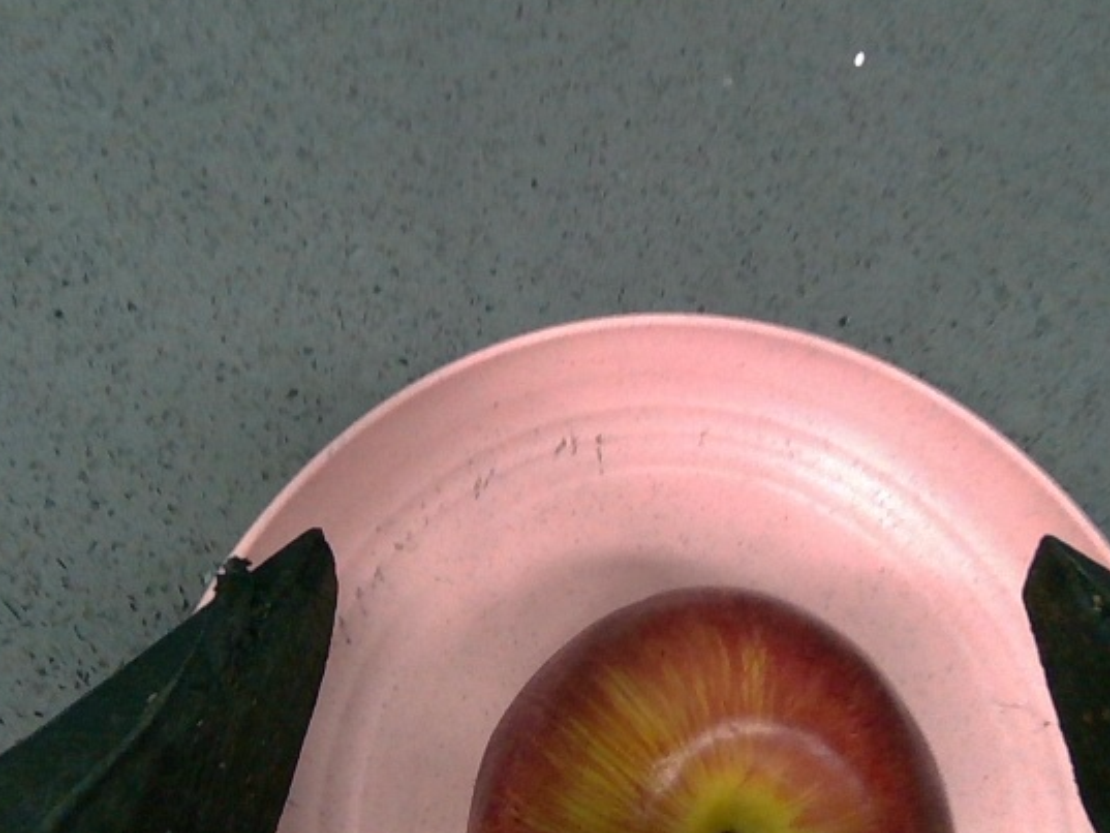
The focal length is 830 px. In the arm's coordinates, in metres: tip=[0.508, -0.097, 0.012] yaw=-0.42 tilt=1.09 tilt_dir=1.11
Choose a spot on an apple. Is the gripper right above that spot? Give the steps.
Apple: at (710, 765)
Spot straight below the gripper: (642, 637)
Offset right in the picture ≈ 0.009 m
Offset up in the picture ≈ -0.019 m
Picture right, in the arm's axes = (cos(yaw), sin(yaw)) = (cos(-0.42), sin(-0.42)) = (0.913, -0.408)
Picture up, in the arm's axes = (-sin(yaw), cos(yaw)) = (0.408, 0.913)
Move = offset right × picture right + offset up × picture up = 0.009 × (0.913, -0.408) + (-0.019) × (0.408, 0.913) = (0.000, -0.021) m
Goal = tip + move = (0.508, -0.097) + (0.000, -0.021) = (0.508, -0.118) m
Distance to move = √(0.000² + (-0.021)²) = 0.021 m
Lined up (within 0.02 m)? 0.021 ≥ 0.02, so no
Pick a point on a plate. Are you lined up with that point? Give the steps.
Plate: at (639, 433)
Spot straight below the gripper: (642, 637)
Offset right in the picture ≈ 0.008 m
Offset up in the picture ≈ 0.067 m
Picture right, in the arm's axes = (cos(yaw), sin(yaw)) = (cos(-0.42), sin(-0.42)) = (0.913, -0.408)
Picture up, in the arm's axes = (-sin(yaw), cos(yaw)) = (0.408, 0.913)
Move = offset right × picture right + offset up × picture up = 0.008 × (0.913, -0.408) + 0.067 × (0.408, 0.913) = (0.035, 0.058) m
Goal = tip + move = (0.508, -0.097) + (0.035, 0.058) = (0.543, -0.039) m
Distance to move = √(0.035² + 0.058²) = 0.068 m
Lined up (within 0.02 m)? 0.068 ≥ 0.02, so no
